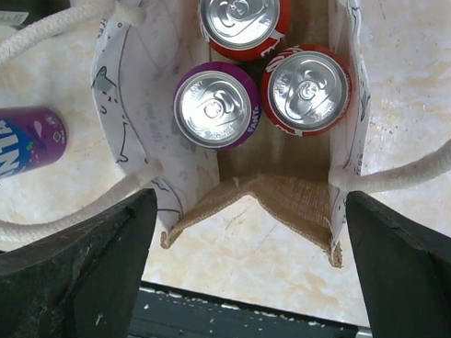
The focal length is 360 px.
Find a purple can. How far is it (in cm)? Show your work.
Position in the image: (217, 108)
Edges: (217, 61), (217, 149)
Size in pixels = 149 - 61 = 88 px
True size: about 6.2 cm
Depth = focal length * true size / size in pixels = 360 * 6.2 / 88 = 25.4 cm
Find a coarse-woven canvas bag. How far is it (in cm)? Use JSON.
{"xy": [311, 198], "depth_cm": 29.7}
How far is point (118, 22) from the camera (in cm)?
22.5
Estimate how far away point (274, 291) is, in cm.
40.0
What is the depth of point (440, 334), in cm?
7.4
